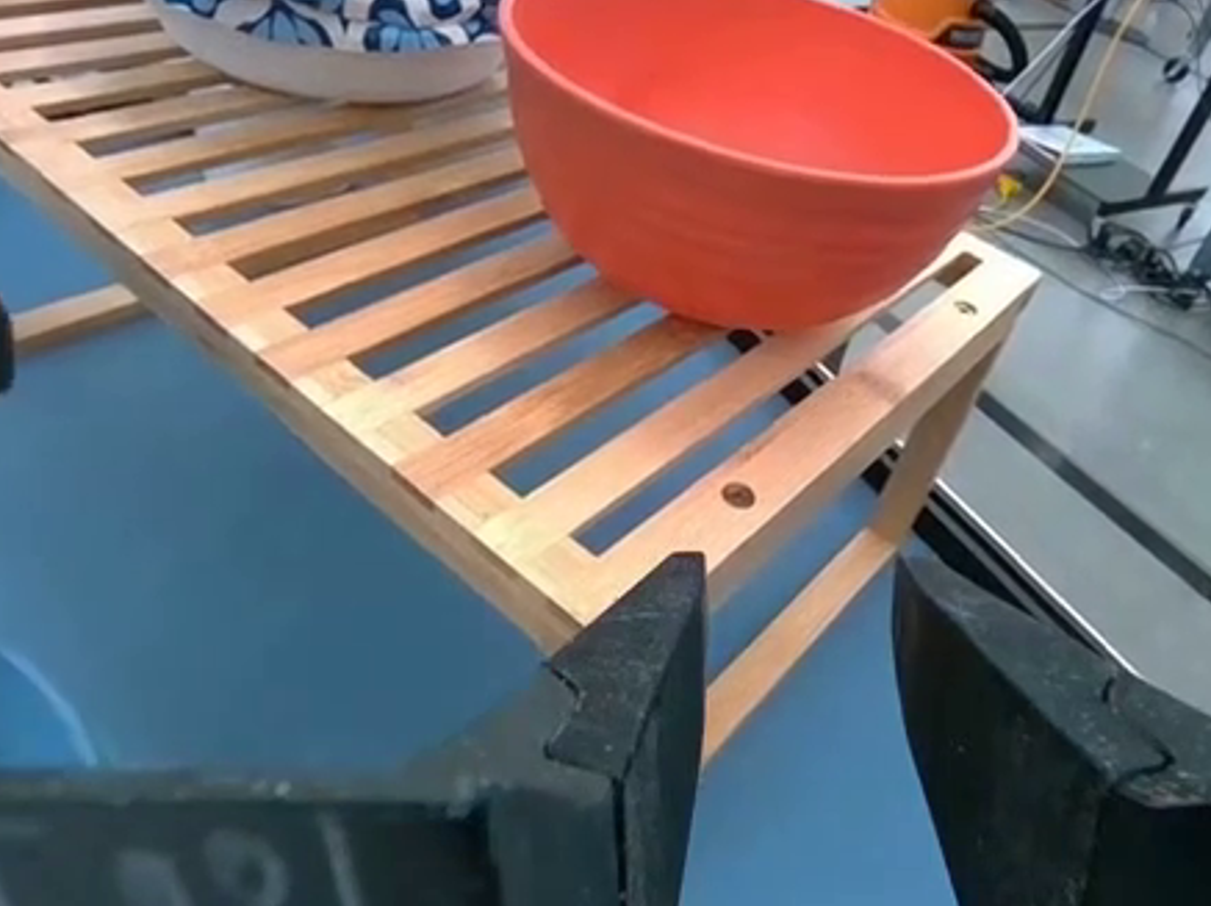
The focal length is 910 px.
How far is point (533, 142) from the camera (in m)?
0.250
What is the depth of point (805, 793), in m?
0.359
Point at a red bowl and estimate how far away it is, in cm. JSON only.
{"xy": [827, 134], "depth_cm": 33.4}
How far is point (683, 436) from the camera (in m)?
0.241
